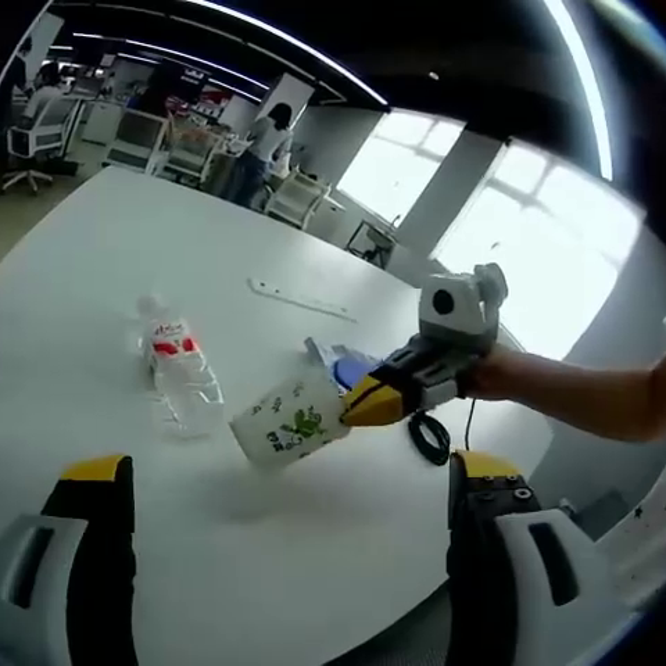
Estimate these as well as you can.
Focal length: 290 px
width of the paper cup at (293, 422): 0.056 m
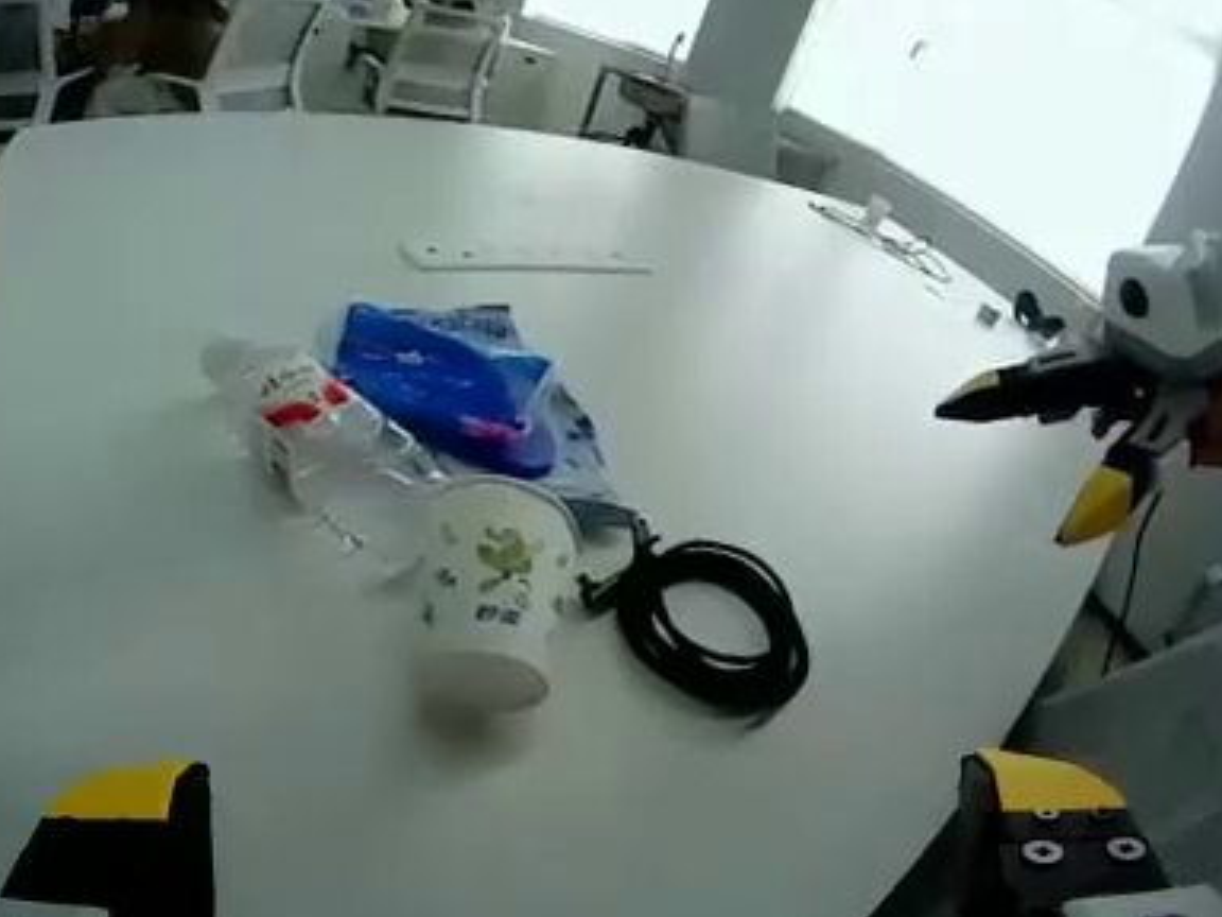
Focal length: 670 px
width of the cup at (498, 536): 0.055 m
